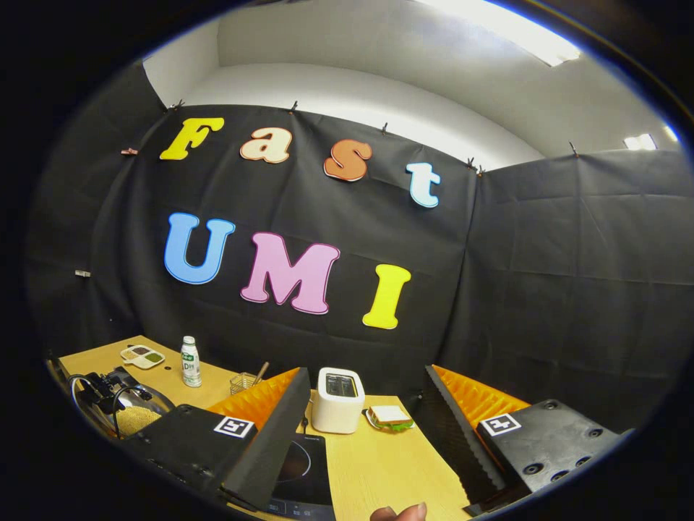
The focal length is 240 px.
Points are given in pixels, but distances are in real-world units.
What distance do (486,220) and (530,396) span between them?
3.380 feet

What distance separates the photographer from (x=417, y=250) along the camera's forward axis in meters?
1.075

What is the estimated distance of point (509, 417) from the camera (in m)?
0.054

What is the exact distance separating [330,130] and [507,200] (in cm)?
105.3

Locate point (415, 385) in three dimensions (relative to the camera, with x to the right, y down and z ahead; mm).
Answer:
(342, 738, 1011)

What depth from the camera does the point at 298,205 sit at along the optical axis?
3.292 ft

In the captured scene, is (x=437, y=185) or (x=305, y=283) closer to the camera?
(x=305, y=283)

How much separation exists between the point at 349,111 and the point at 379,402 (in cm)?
185.2

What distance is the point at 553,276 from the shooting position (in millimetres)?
678

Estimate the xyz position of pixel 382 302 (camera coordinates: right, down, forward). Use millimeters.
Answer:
(159, 211, 1016)

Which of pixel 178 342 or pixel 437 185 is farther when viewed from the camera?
pixel 437 185

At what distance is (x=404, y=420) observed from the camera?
20.34 inches

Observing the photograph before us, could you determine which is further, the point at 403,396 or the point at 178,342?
the point at 403,396

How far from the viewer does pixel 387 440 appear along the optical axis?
46.2 cm

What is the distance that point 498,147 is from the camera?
1.752 meters

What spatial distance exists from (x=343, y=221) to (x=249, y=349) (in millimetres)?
774

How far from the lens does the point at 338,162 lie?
1068mm
